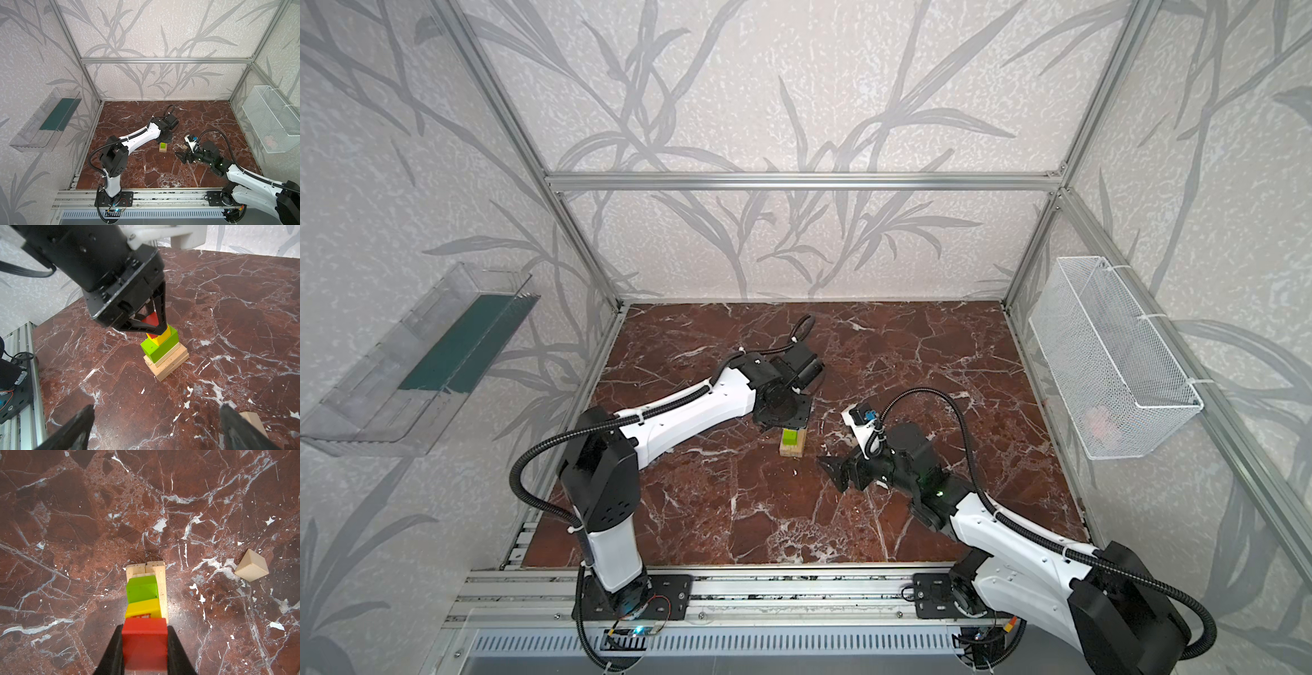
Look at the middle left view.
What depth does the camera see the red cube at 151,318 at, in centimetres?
18.5 centimetres
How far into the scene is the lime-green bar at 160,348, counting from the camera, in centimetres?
20.6 centimetres
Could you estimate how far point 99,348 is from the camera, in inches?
13.8 inches
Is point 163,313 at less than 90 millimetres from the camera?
no
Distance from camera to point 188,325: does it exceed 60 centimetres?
no
